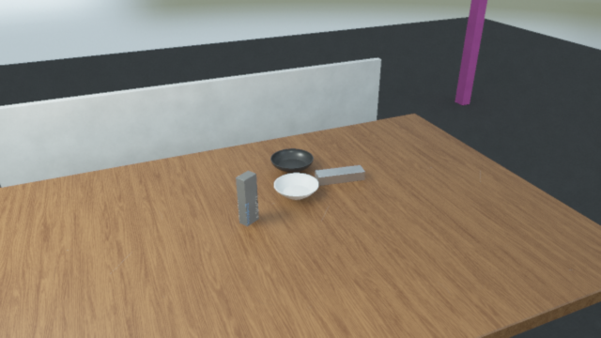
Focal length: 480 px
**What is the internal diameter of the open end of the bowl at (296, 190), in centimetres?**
around 9 cm

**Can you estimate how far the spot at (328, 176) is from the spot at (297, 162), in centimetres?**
around 12 cm

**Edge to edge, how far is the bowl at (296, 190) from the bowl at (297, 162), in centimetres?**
around 2 cm

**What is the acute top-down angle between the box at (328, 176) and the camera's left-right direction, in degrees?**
around 13°

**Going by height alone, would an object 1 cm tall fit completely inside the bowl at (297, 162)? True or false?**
true

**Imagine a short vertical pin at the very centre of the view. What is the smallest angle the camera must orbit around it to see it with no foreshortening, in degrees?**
around 29°

